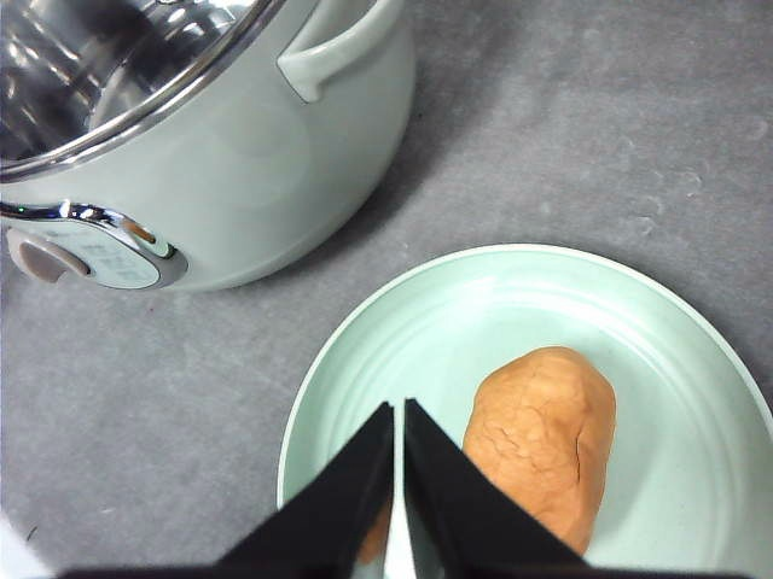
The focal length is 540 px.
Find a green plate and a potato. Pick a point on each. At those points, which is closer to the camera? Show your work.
Green plate: pixel (689, 497), depth ≈ 21.2 cm
Potato: pixel (540, 428), depth ≈ 18.9 cm
Depths: 18.9 < 21.2
Closer: potato
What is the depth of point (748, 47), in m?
0.29
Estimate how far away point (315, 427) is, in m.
0.26
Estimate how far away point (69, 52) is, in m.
0.35
